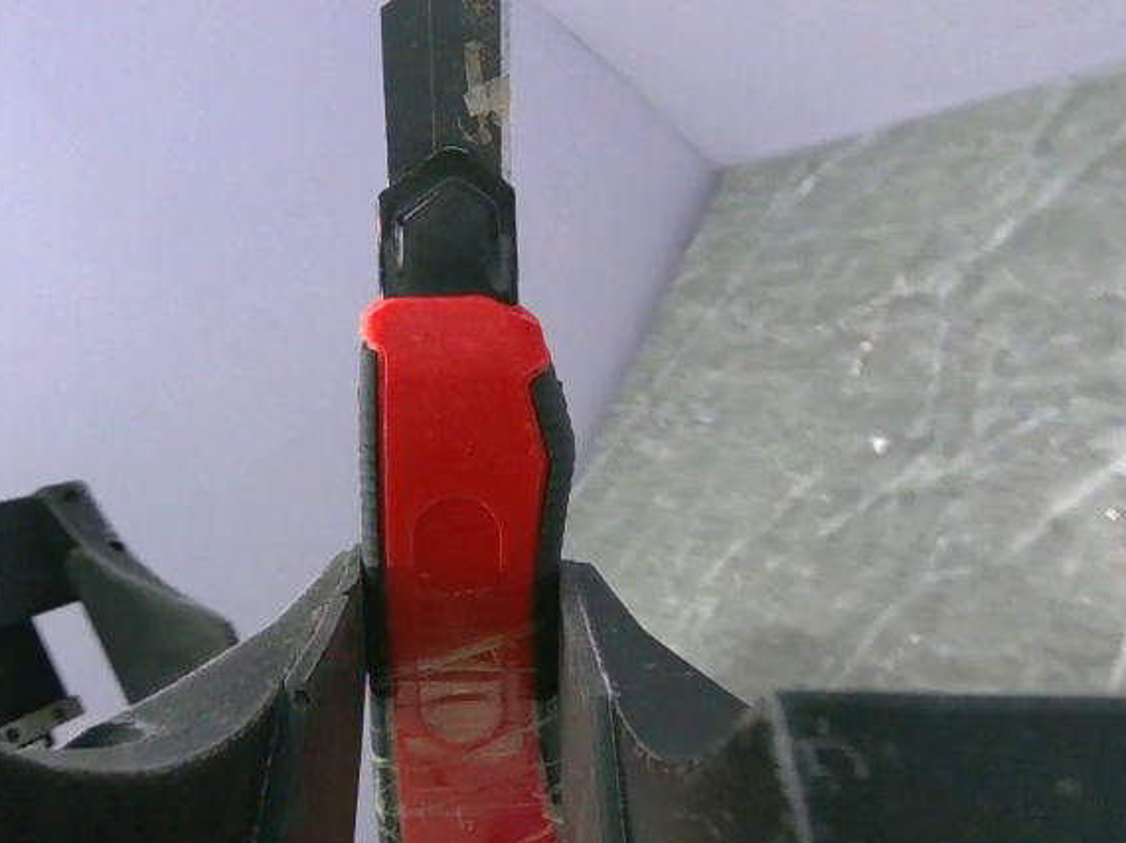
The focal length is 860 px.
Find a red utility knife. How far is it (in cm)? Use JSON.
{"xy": [467, 445], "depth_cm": 12.7}
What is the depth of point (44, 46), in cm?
62.1
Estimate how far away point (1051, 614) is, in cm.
41.9
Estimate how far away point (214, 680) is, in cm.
9.1
